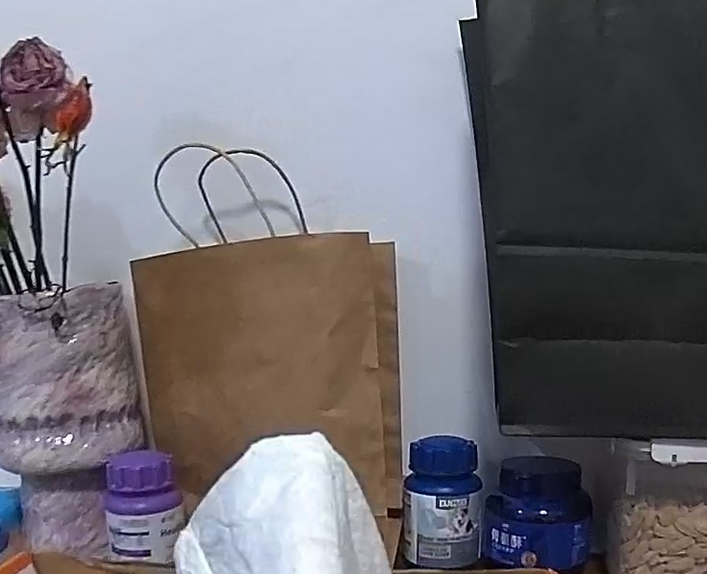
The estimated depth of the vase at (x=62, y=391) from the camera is 51.9 centimetres.
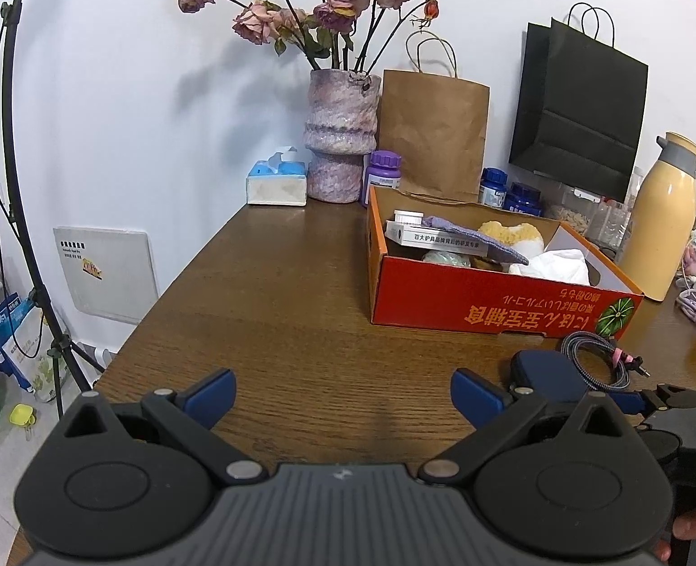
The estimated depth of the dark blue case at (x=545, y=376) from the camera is 22.4 centimetres.
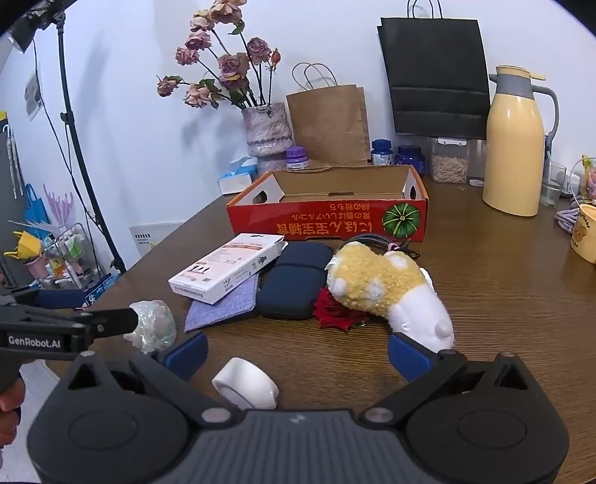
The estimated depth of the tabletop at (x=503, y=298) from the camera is 26.8 centimetres.
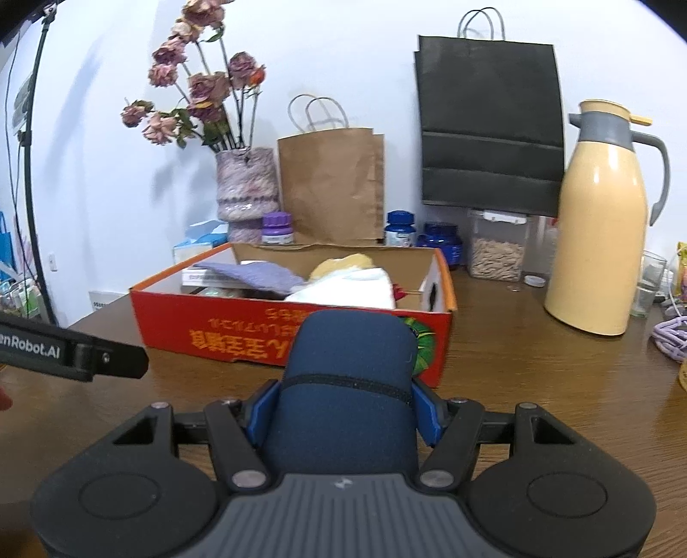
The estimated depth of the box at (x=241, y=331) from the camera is 27.1 centimetres.
